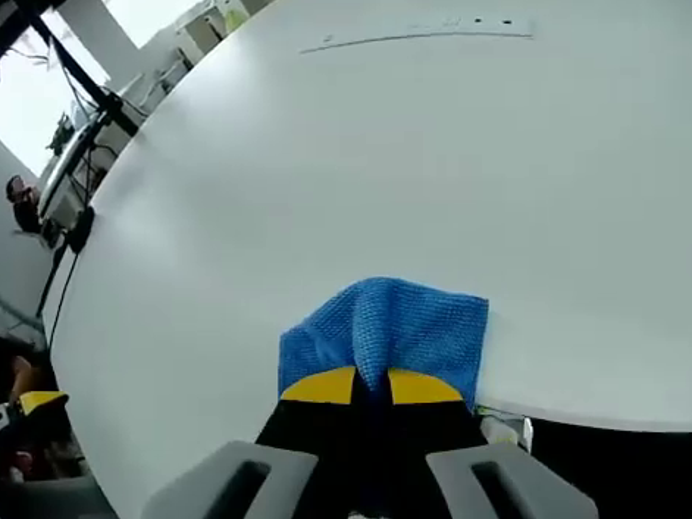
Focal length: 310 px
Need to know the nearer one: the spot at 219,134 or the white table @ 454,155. The white table @ 454,155.
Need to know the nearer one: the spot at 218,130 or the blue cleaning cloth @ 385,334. The blue cleaning cloth @ 385,334.
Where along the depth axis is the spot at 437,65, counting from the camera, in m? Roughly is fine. Roughly 0.23 m.
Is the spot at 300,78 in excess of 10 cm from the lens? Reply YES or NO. YES.
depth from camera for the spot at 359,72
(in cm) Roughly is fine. Roughly 26 cm.
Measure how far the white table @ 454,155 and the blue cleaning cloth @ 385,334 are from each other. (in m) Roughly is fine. Roughly 0.13 m.
